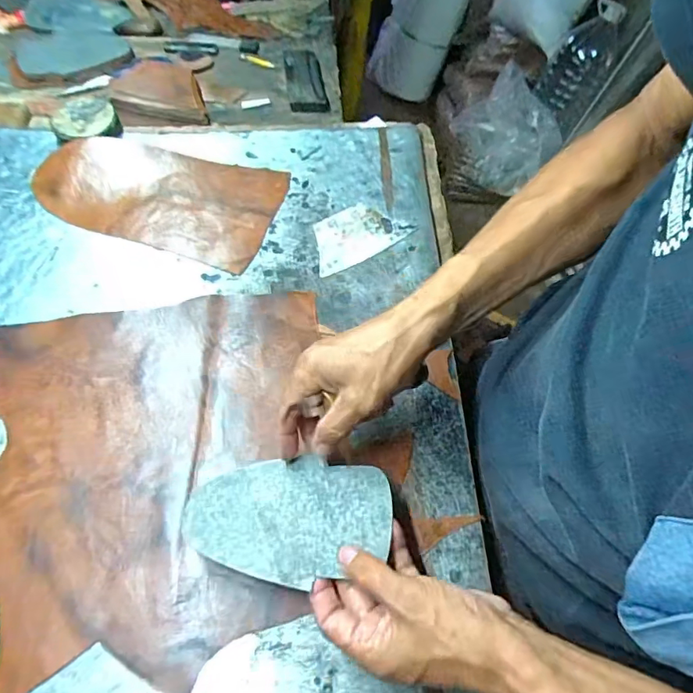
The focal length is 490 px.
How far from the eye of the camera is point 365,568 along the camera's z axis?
0.311m

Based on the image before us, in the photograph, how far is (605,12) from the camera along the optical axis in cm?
153.0

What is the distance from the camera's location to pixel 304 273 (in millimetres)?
533

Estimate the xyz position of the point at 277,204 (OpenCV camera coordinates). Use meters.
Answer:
(-0.082, -0.170, 0.591)

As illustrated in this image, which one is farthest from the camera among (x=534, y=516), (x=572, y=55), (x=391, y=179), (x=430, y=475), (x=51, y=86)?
(x=572, y=55)

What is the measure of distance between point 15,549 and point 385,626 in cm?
28.1

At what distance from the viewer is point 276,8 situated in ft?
2.995

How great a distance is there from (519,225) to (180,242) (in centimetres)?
36.5

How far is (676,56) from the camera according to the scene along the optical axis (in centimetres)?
28.8

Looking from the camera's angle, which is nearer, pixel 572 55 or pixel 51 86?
pixel 51 86

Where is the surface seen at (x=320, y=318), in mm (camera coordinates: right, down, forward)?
(-26, -29, 503)

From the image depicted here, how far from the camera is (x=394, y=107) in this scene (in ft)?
7.422

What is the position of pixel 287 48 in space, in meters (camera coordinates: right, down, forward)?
(-0.097, -0.485, 0.803)

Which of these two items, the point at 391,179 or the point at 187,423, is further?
the point at 391,179

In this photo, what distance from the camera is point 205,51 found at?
2.540 ft

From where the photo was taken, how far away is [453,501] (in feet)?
1.353

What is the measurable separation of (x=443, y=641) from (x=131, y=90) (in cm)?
73.2

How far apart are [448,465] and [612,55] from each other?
1731mm

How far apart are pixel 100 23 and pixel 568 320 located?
90.3 centimetres

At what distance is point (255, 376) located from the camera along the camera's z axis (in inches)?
18.22

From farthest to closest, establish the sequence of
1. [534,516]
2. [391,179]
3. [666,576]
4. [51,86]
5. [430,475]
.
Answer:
[51,86], [391,179], [430,475], [534,516], [666,576]

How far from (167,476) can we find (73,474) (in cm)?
7.5

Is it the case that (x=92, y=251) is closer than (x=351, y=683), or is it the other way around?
(x=351, y=683)
